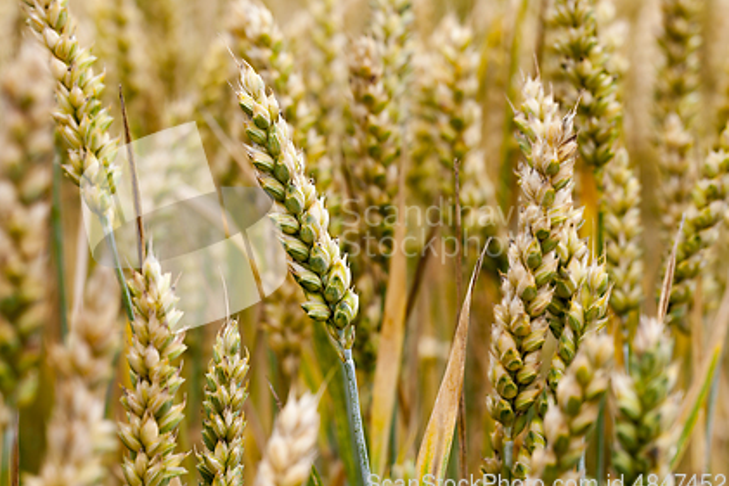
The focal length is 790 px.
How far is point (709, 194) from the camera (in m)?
0.18
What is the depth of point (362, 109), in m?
0.19
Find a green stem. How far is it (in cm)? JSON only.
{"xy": [59, 243], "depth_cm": 22.8}
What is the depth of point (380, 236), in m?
0.20
